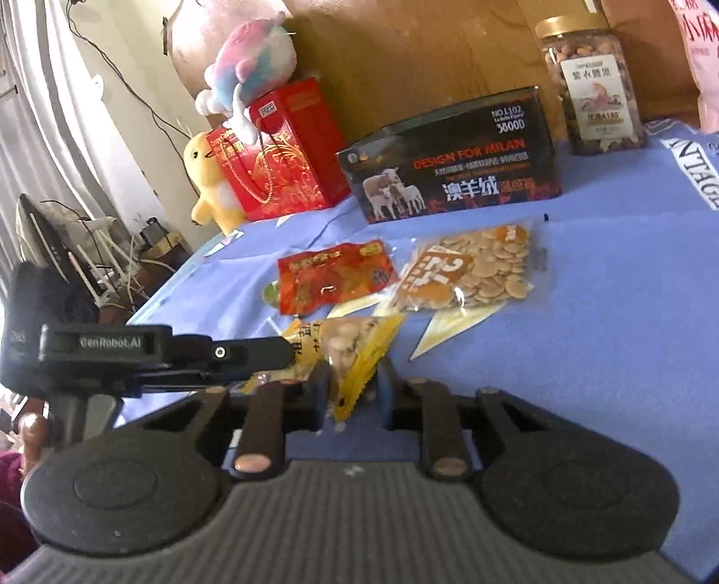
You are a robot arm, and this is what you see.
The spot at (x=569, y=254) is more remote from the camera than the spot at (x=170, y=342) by one inch.
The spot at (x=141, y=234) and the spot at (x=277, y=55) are twenty-three inches apart.
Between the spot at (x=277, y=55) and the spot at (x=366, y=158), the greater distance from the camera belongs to the spot at (x=277, y=55).
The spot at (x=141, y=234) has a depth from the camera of twenty-nine inches.
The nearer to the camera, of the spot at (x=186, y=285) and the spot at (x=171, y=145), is the spot at (x=186, y=285).
